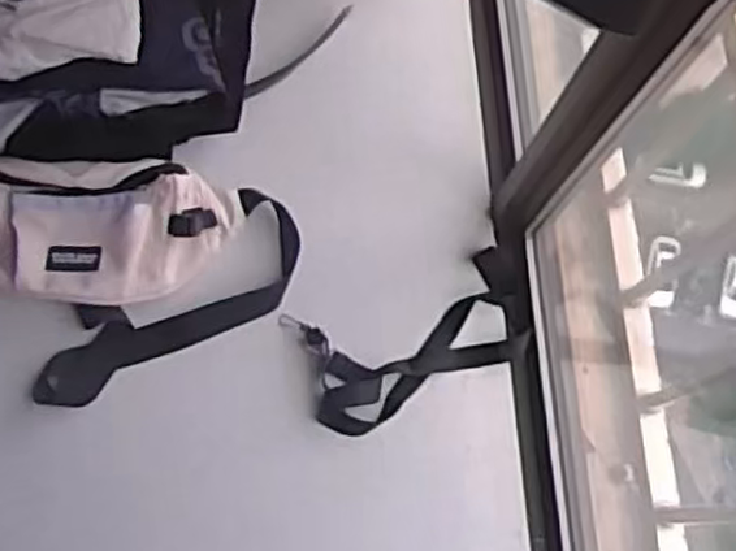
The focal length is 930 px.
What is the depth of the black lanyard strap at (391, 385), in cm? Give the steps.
Edge pixels: (314, 401), (529, 328)
True size ≈ 24.0 cm
Size in the image = √((529 - 314)² + (401 - 328)²) = 227 px
Distance = focal length × true size / size in the image = 930 × 24.0 / 227 = 98.3 cm
